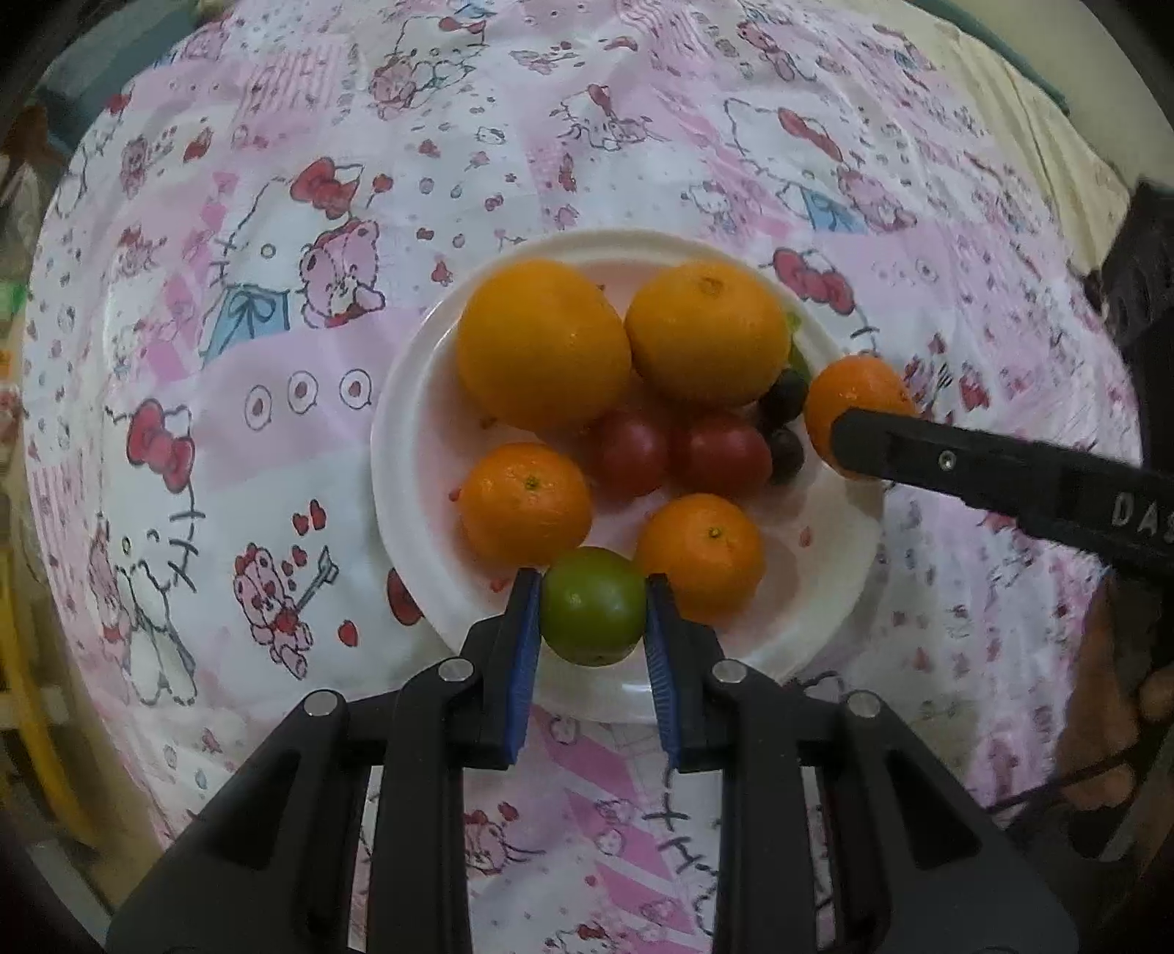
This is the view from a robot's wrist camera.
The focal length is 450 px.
> To reach the orange at pixel column 544, row 356, which way would the white plate at pixel column 821, row 525 need to slide across the image, right or left?
Options: right | left
left
> What is the camera-frame offset (left/right, up/down, forward/back) of the white plate at pixel column 821, row 525 relative to the green fruit at pixel column 593, row 591?
Options: right by 9.3 cm, then up by 0.7 cm, then forward by 5.9 cm | left by 9.3 cm, then up by 0.7 cm, then forward by 5.9 cm
right by 9.3 cm, then up by 0.7 cm, then forward by 5.9 cm
> Does the orange at pixel column 544, row 356 have a width smaller than 10 cm?
Options: No | Yes
Yes
> Using the green fruit at pixel column 593, row 591 as the anchor, which vertical direction in the image is the orange at pixel column 544, row 356? Answer up or down.
Options: up | down
up
